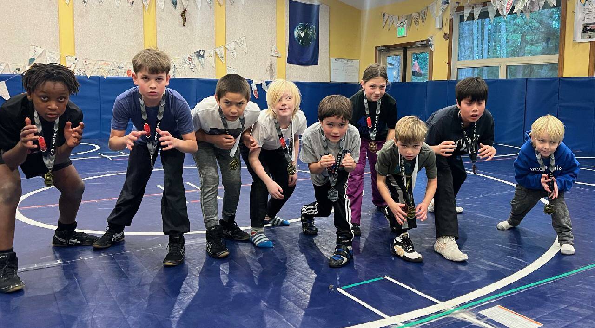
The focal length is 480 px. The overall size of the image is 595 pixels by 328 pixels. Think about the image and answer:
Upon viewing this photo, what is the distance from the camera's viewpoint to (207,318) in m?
2.18

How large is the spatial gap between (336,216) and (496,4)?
355 inches

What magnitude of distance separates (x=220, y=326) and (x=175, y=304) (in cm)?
33

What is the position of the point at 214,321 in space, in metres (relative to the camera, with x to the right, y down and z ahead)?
(-0.37, 0.71, 2.16)

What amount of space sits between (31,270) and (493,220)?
3.33m

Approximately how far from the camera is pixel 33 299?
2.39m

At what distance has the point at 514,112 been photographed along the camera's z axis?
995cm

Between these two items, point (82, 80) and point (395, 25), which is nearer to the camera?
point (82, 80)

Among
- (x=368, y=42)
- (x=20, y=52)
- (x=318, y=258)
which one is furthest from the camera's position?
(x=368, y=42)

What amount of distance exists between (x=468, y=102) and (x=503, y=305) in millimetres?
1425

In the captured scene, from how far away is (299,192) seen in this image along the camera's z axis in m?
5.04

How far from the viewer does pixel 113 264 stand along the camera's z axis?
290cm

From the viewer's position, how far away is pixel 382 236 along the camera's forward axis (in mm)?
3514

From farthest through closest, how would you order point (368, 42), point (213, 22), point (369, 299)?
point (368, 42), point (213, 22), point (369, 299)

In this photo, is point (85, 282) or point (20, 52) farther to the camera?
point (20, 52)

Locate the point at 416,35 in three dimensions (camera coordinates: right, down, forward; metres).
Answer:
(3.13, -3.37, 12.64)

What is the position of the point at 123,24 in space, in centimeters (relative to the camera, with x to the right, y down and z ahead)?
(-387, -310, 1070)

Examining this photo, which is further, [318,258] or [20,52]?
[20,52]

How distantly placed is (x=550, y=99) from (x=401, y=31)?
4.91 m

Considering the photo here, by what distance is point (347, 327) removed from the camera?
2.09 m

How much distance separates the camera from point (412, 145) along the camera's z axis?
114 inches

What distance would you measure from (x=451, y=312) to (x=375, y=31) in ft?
41.9

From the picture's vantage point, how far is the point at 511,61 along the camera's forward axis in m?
10.8
